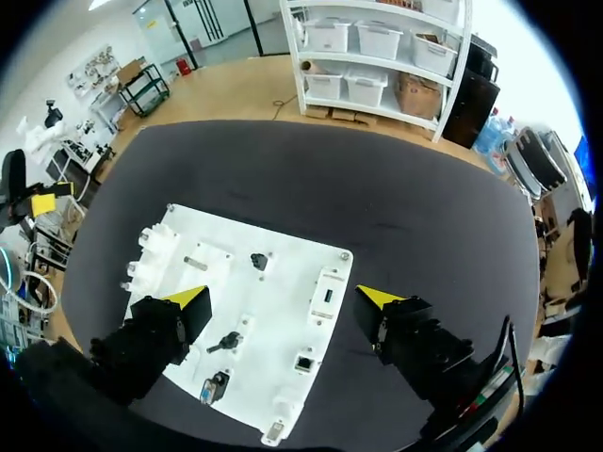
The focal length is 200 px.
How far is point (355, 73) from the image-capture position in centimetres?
101.4

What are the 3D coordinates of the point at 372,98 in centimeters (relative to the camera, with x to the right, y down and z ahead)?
(54.8, -81.6, 107.2)

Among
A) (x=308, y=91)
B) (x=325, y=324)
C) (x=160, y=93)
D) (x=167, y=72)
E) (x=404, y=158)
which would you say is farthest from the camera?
(x=167, y=72)

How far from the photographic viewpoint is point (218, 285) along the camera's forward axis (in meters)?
0.221

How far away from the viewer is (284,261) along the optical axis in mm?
230

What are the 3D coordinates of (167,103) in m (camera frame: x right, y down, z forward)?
(-1.728, -1.643, 2.037)

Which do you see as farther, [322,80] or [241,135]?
[322,80]

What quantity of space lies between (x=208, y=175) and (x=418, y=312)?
0.342 metres

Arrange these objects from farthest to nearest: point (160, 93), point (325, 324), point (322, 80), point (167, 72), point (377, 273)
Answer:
point (167, 72)
point (160, 93)
point (322, 80)
point (377, 273)
point (325, 324)

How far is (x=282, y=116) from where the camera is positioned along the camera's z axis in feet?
4.664

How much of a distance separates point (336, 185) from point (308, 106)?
1.373m

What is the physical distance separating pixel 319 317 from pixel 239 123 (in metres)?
0.381

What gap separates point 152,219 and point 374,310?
366 mm

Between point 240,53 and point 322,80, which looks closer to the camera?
point 322,80

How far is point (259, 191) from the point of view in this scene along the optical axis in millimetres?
289

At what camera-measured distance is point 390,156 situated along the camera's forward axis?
0.942 ft

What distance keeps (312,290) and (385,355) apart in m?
0.148

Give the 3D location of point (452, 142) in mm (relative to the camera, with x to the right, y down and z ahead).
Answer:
(1255, -602, 1074)

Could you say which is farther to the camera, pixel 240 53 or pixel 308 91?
pixel 240 53

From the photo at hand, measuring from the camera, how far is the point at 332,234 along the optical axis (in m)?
0.245

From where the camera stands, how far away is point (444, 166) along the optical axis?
0.266 m

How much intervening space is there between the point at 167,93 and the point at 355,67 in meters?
2.579

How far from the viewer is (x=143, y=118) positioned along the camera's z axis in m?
2.044
